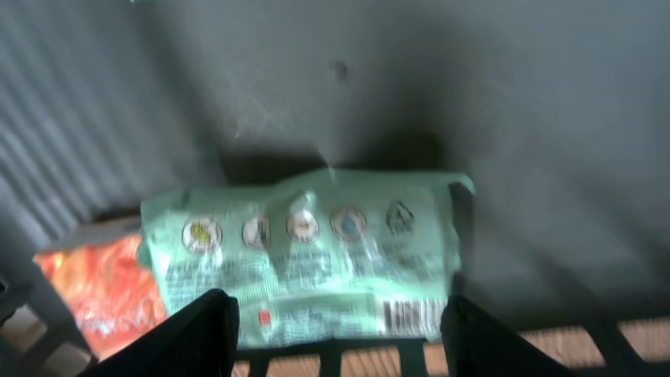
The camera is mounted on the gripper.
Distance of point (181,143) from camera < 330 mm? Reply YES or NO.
YES
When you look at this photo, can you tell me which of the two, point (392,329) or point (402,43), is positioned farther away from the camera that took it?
Point (392,329).
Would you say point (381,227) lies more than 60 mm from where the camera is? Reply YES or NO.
YES
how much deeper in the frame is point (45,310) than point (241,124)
Close to 37 mm.
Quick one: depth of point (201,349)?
The depth is 79 mm.
